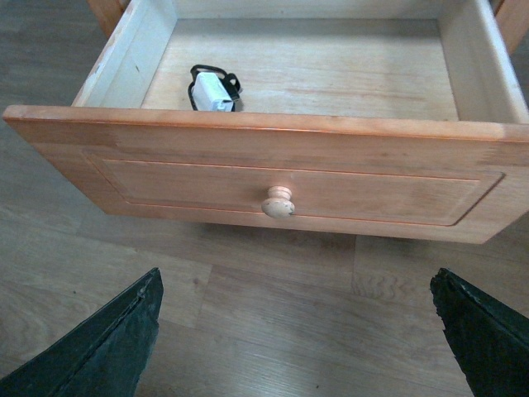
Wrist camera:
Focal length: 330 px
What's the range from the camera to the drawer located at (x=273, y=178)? 0.240 metres
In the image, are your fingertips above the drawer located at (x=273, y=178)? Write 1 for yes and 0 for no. 0
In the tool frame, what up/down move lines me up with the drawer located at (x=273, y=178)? down: 0.035 metres
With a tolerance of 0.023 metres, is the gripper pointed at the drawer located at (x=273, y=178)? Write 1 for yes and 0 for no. 0
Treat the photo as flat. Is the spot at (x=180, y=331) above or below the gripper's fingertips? below
